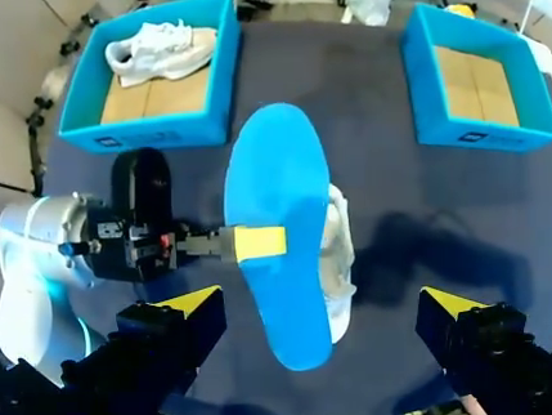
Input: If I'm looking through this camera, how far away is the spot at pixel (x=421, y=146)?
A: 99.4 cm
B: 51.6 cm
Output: B
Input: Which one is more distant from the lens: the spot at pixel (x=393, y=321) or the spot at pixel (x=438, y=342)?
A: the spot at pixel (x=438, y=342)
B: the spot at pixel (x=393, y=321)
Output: B
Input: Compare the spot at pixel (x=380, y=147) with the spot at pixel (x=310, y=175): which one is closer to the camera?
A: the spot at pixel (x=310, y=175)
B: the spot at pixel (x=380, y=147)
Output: A
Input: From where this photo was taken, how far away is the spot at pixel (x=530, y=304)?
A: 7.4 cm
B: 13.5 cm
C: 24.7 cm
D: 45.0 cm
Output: D
